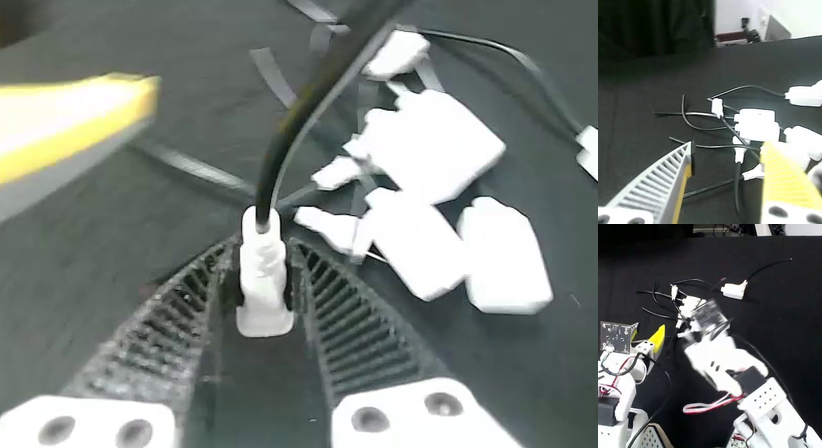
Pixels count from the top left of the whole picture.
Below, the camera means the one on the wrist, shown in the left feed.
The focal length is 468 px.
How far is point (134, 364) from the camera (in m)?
0.087
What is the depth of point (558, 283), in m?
0.236
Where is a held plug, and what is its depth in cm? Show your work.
Position in the image: (263, 287)
Endpoints: (239, 272), (286, 272)
Size in pixels = 286 − 239 = 47 px
Physical size ≈ 1.2 cm
Distance = focal length × physical size ÷ size in pixels = 468 × 1.2 ÷ 47 = 11.9 cm
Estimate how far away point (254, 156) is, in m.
0.279
